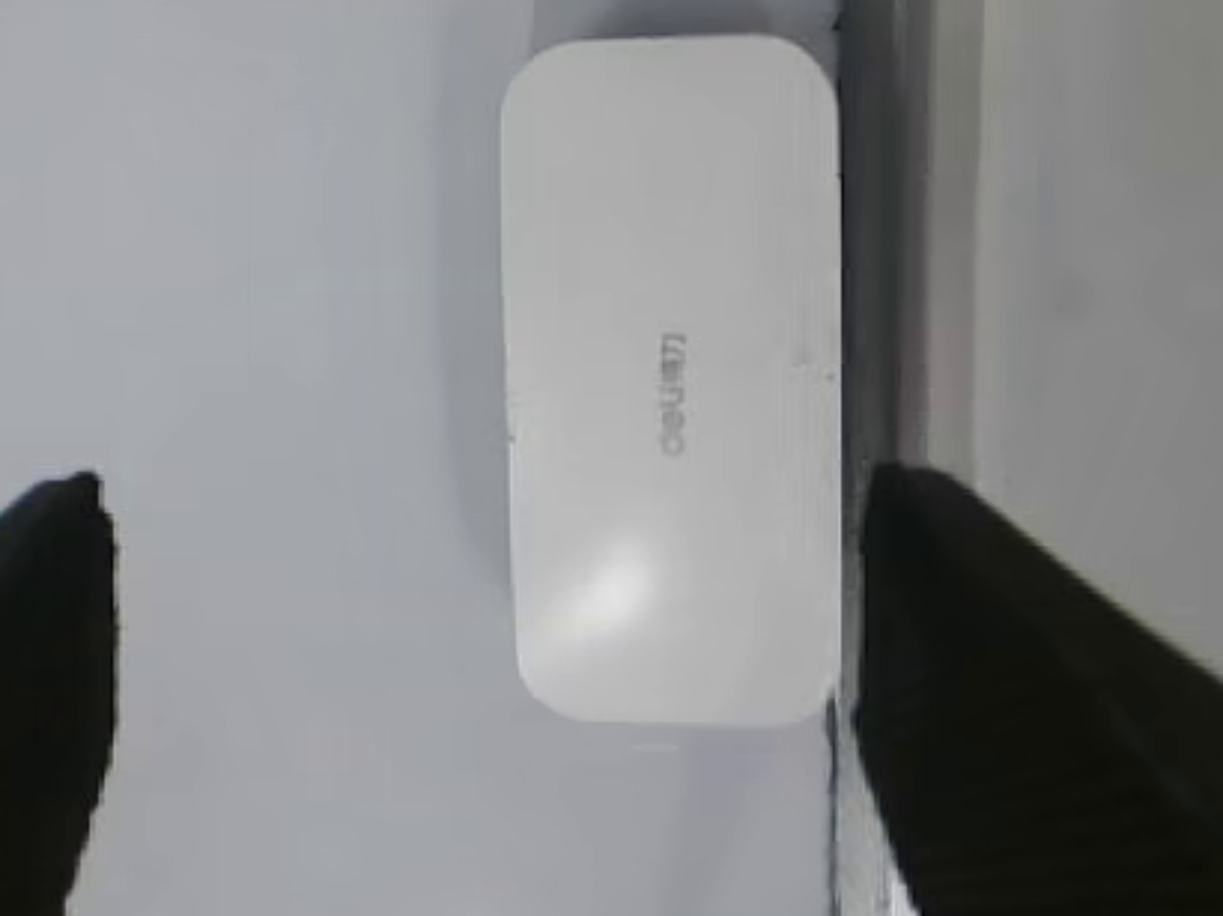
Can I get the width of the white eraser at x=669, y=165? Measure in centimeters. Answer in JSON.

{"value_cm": 6.7}

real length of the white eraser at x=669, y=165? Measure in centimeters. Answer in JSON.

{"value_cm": 14.1}

